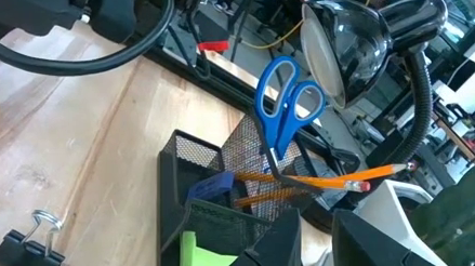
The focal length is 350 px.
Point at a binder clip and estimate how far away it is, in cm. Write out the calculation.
Location: (23, 256)
Opposite edges: (11, 231), (59, 263)
Span in pixels = sqrt((59 - 11)^2 + (263 - 231)^2) = 58 px
Actual span: about 3.2 cm
Depth = focal length * actual span / span in pixels = 350 * 3.2 / 58 = 19.3 cm
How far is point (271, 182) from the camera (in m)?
0.304
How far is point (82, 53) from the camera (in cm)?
39.7
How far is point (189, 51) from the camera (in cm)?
52.0
